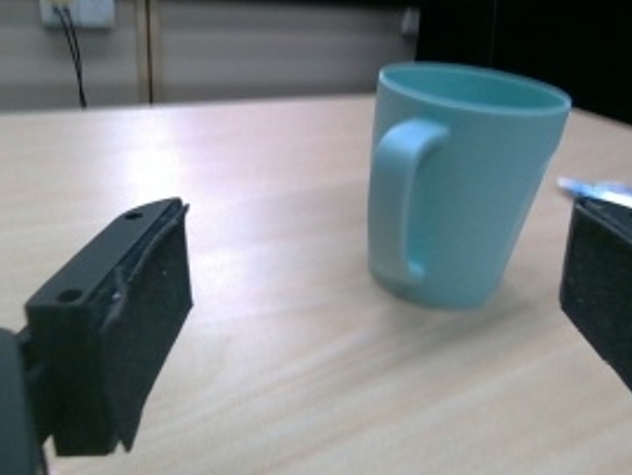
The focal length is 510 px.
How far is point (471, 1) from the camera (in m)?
1.415
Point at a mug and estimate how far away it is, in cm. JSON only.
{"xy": [469, 120], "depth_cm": 19.6}
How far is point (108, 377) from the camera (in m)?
0.066
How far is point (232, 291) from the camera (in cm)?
24.1
